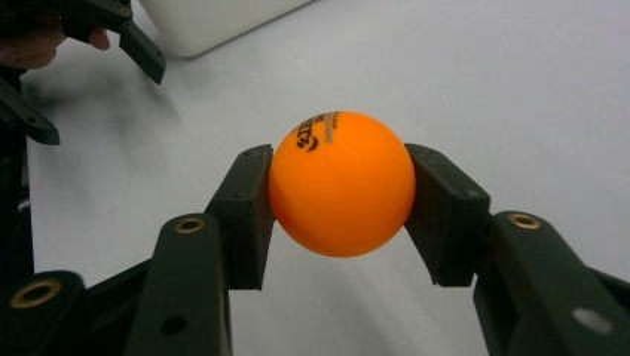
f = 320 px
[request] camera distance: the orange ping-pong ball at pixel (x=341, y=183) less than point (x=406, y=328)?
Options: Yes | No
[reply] Yes
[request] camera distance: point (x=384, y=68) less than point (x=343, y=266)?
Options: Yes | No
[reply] No
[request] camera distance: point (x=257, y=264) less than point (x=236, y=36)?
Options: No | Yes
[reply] Yes
